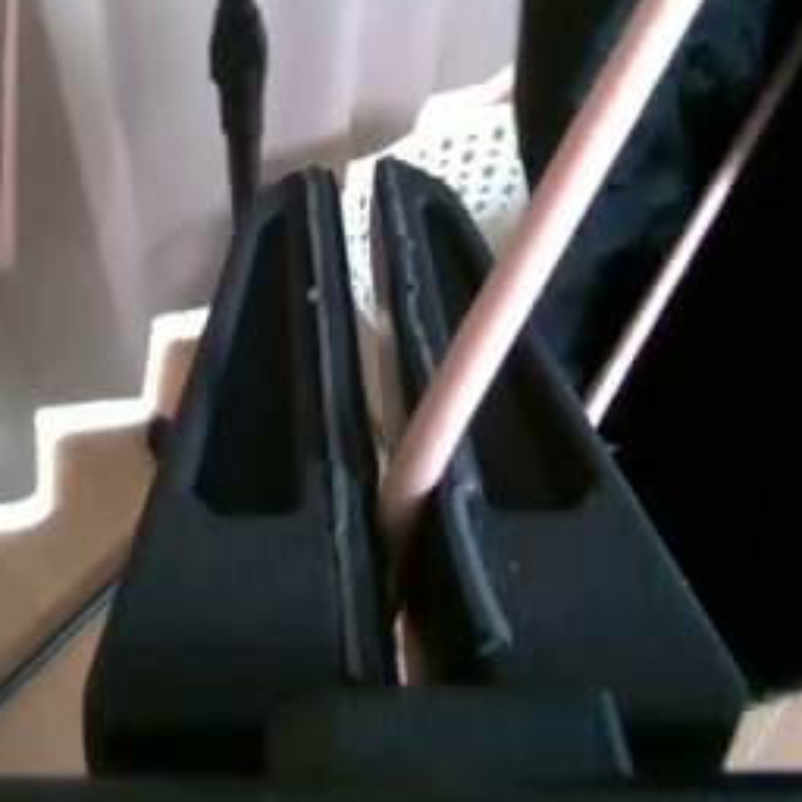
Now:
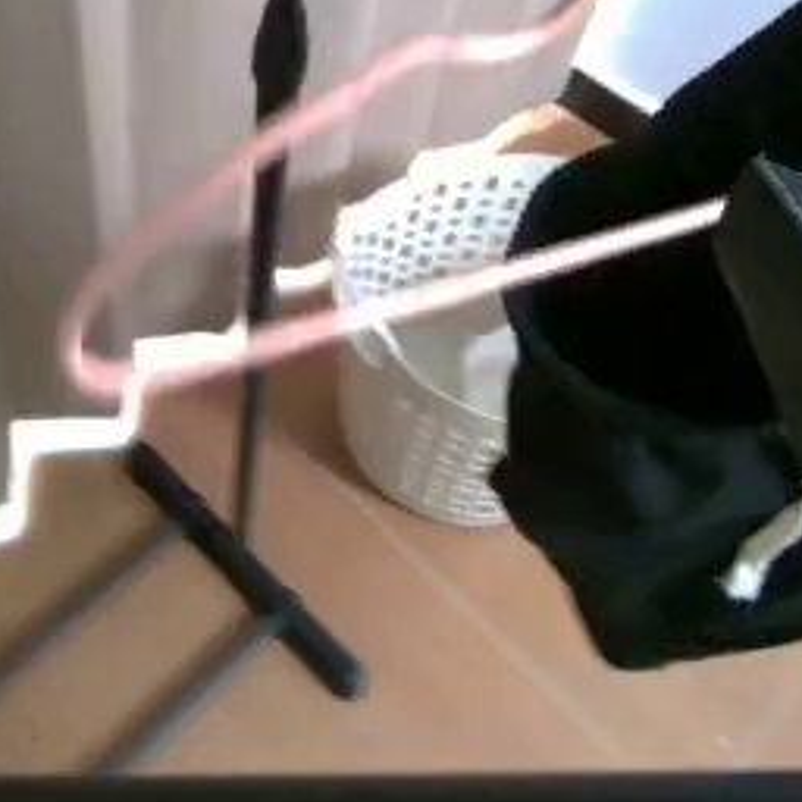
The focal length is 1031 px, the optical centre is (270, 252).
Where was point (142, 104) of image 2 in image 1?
[128, 88]
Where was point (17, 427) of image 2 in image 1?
[42, 415]
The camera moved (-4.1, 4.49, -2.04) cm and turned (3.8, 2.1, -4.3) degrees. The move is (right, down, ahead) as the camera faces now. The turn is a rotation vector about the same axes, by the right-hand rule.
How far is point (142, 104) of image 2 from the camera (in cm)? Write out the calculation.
Match in image 1: (128, 88)
Lens distortion: small
Without the rotation = (128, 88) rotated by (-3.8, -2.1, 4.3) degrees = (101, 145)
Parallax in x = 101 - 142 = -41 px
Pixels from centre = 101 - 270 = -169 px
Depth = (focal length * move right - pixels from centre * move ahead) / parallax = (1031 * (-4.1) - (-169) * (-2.04)) / (-41) = (-4227.1 - 344.76) / (-41) = -4571.86 / (-41) = 111.5 cm
